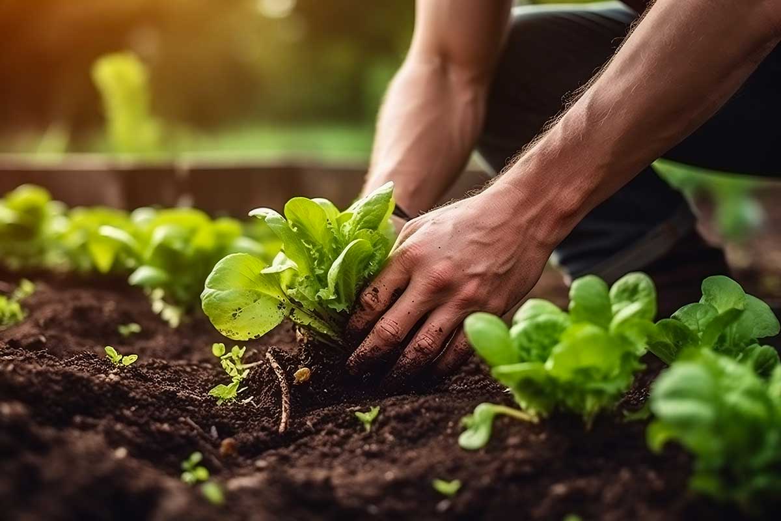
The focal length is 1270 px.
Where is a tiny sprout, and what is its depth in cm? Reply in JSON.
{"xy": [231, 371], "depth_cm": 93.1}
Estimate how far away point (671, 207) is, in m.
1.276
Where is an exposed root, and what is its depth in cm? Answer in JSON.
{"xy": [284, 391], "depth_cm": 89.5}
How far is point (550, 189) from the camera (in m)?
0.868
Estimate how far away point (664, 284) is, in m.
1.268
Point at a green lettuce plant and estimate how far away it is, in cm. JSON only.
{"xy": [569, 348], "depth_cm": 72.4}
